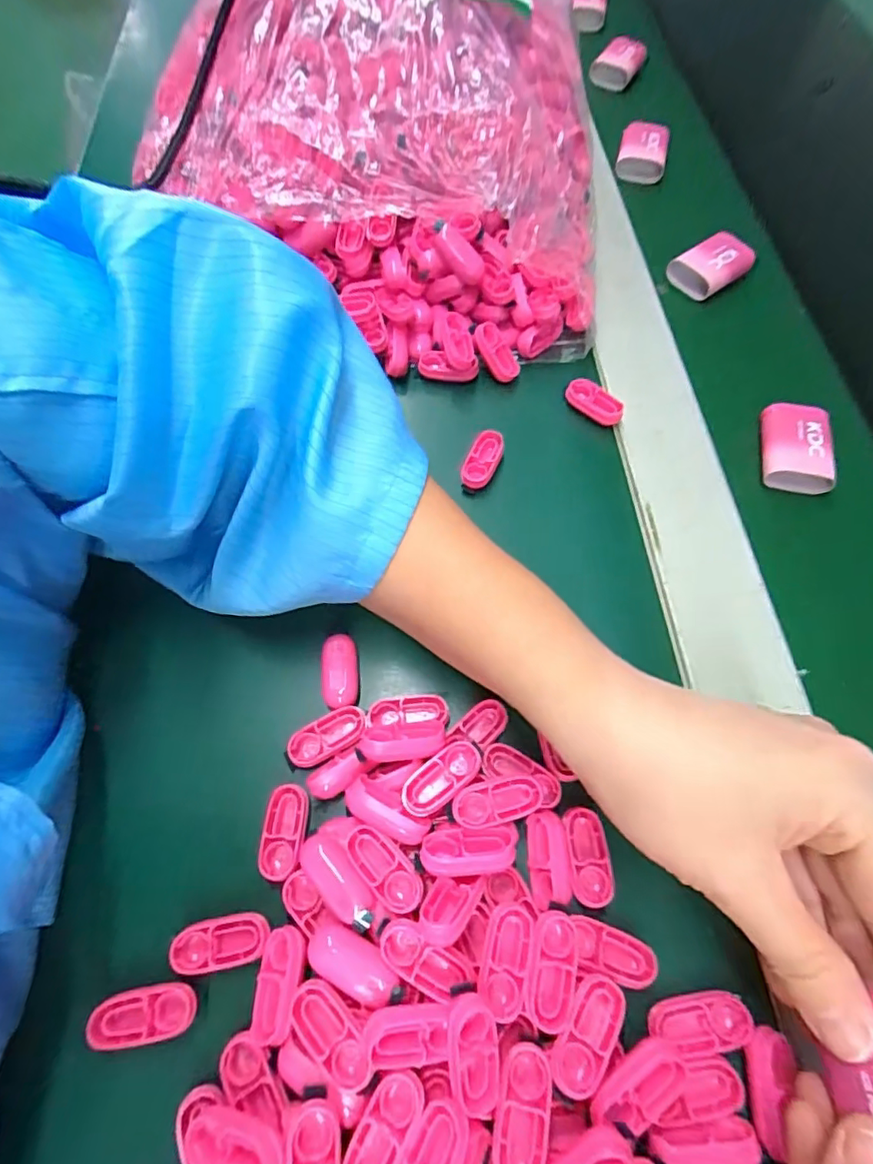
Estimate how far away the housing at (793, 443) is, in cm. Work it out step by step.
Opposite edges: (798, 404), (799, 495)
Actual size ≈ 4.9 cm
Apparent size = √((799 - 798)² + (495 - 404)²) = 91 px
Focal length ≈ 550 px
Depth = focal length × actual size / apparent size = 550 × 4.9 / 91 = 29.6 cm
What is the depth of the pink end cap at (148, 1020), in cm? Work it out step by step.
Opposite edges: (85, 1030), (197, 1006)
Actual size ≈ 4.0 cm
Apparent size = √((197 - 85)² + (1030 - 1006)²) = 115 px
Depth = focal length × actual size / apparent size = 550 × 4.0 / 115 = 19.1 cm
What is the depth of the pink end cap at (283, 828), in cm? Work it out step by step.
Opposite edges: (293, 783), (273, 884)
Actual size ≈ 4.0 cm
Apparent size = √((293 - 273)² + (884 - 783)²) = 103 px
Depth = focal length × actual size / apparent size = 550 × 4.0 / 103 = 21.4 cm
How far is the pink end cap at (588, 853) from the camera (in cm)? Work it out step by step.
Opposite edges: (582, 807), (597, 910)
Actual size ≈ 4.0 cm
Apparent size = √((597 - 582)² + (910 - 807)²) = 104 px
Depth = focal length × actual size / apparent size = 550 × 4.0 / 104 = 21.2 cm
